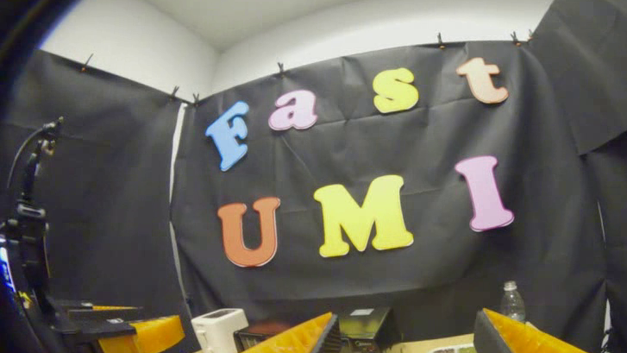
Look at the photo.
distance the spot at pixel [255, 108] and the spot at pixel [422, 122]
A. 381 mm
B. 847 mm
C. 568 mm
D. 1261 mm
B
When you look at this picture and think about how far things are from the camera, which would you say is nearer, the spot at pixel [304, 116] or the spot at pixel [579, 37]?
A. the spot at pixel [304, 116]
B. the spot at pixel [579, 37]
B
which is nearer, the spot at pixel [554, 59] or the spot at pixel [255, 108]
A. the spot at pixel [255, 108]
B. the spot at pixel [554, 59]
B
